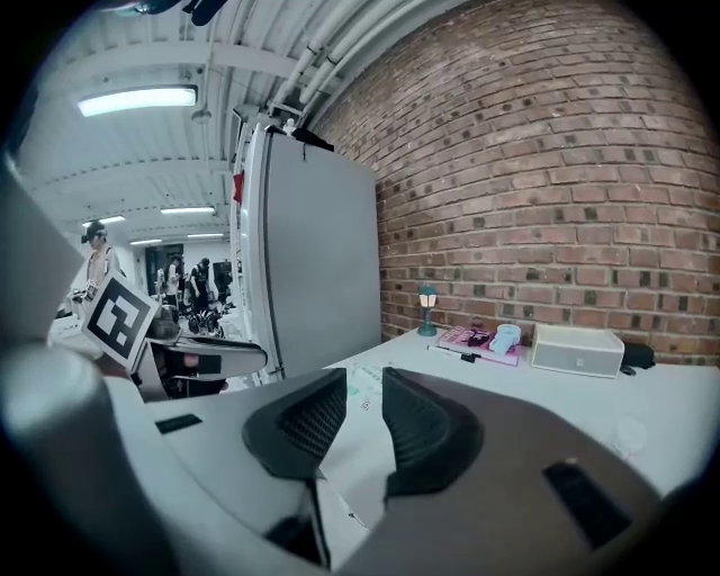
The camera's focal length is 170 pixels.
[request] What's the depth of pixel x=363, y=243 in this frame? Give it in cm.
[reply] 72.5 cm.
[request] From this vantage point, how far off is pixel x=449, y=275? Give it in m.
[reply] 0.608 m.
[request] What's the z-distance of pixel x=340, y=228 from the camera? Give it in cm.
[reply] 64.3 cm.
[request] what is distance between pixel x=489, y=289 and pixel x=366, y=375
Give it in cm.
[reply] 48.8 cm.
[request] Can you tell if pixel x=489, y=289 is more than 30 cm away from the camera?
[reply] Yes.
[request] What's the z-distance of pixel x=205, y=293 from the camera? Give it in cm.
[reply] 308.1 cm.
